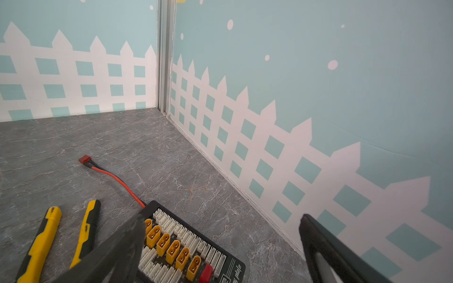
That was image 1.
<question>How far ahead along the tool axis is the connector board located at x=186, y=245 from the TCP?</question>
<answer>52mm</answer>
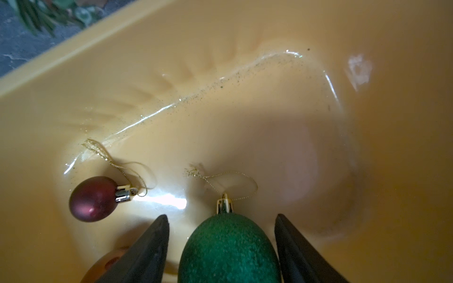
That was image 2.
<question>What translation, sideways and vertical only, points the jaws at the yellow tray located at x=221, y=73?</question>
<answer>left by 2mm, then up by 76mm</answer>
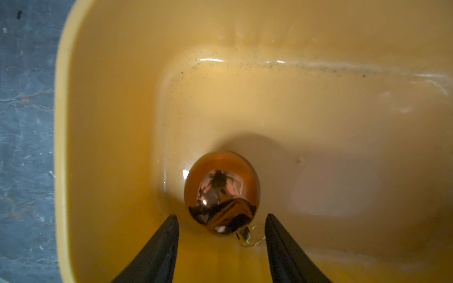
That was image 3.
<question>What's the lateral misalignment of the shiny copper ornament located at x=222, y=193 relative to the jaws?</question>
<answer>left by 1mm</answer>
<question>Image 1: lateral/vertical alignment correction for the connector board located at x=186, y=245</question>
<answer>left by 45mm, then down by 103mm</answer>
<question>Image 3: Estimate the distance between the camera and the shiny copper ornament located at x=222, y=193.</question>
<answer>84mm</answer>
